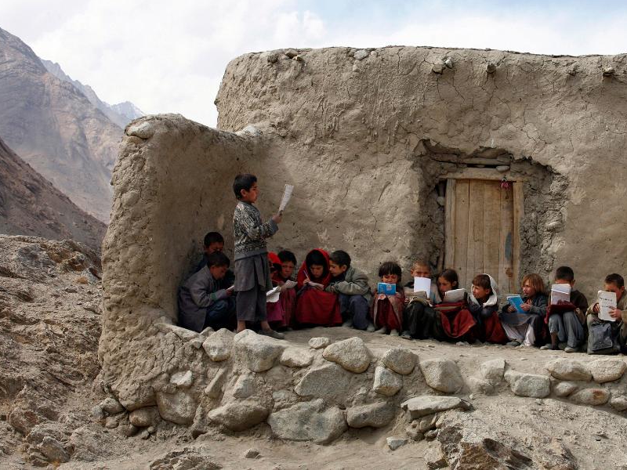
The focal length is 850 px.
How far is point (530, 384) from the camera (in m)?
5.570
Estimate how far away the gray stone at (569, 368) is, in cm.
564.5
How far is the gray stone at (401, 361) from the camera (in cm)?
552.0
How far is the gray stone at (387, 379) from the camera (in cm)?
545.7
